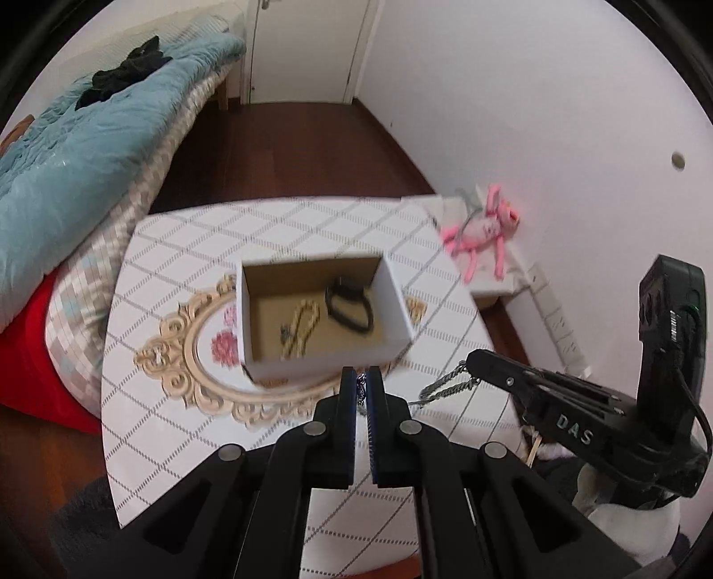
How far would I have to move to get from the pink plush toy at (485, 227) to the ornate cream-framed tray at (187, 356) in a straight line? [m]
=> 0.893 metres
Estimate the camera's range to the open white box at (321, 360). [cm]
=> 27.0 centimetres
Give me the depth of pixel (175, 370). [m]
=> 0.273 metres
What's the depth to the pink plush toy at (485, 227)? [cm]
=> 82.4 centimetres
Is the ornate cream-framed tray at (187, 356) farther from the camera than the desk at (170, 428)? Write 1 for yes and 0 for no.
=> 1
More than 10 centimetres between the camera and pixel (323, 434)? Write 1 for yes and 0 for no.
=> 0
